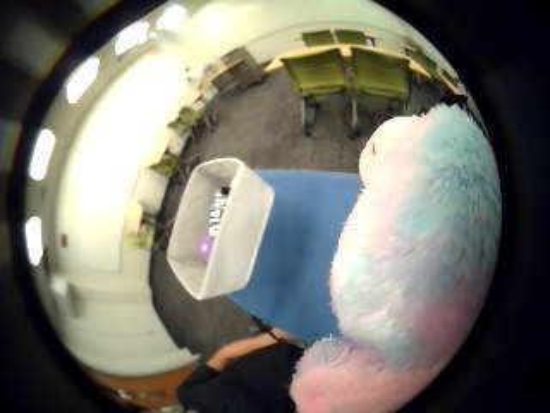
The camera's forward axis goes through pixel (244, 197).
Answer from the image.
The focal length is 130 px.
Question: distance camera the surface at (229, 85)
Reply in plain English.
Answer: The distance from the camera to the surface at (229, 85) is 2.82 m.

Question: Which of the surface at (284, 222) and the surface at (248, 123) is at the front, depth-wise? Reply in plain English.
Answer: Of the surface at (248, 123) and the surface at (284, 222), the one nearer the lens is the surface at (284, 222).

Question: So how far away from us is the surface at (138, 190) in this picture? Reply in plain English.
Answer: The distance from the camera to the surface at (138, 190) is 2.22 m.

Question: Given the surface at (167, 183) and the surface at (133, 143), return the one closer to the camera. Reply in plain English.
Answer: The nearer to the camera, of the surface at (167, 183) and the surface at (133, 143), is the surface at (133, 143).

